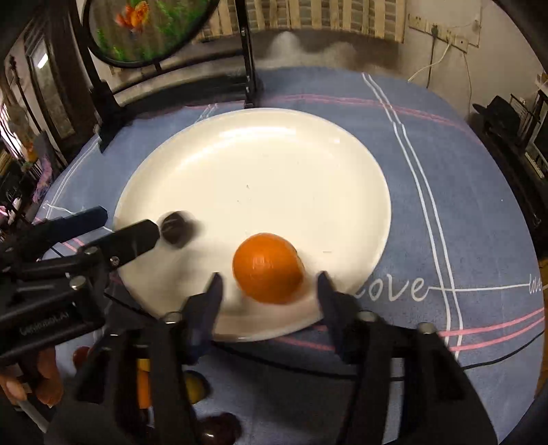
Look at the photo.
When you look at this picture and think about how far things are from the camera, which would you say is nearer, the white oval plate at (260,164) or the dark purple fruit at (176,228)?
The dark purple fruit, by the look of it.
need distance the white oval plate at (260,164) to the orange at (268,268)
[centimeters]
Roughly 13cm in a straight line.
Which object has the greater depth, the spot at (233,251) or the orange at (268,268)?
The spot at (233,251) lies farther out.
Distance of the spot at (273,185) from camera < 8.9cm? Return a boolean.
False
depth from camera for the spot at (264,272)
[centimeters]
I'd say 12cm.
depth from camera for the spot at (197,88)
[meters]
That's 0.31m.
